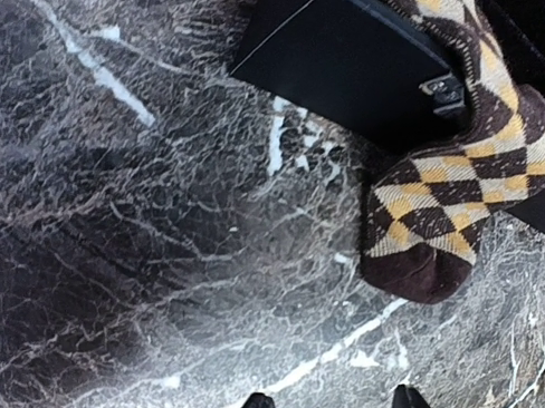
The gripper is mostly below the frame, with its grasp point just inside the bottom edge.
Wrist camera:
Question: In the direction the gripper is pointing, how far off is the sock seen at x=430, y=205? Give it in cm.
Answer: 11.2cm

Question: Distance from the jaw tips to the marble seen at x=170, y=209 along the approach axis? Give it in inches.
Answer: 2.4in

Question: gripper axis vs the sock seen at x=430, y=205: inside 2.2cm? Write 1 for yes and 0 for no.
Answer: 0

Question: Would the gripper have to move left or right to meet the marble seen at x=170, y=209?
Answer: Left

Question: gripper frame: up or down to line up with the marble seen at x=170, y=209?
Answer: Up

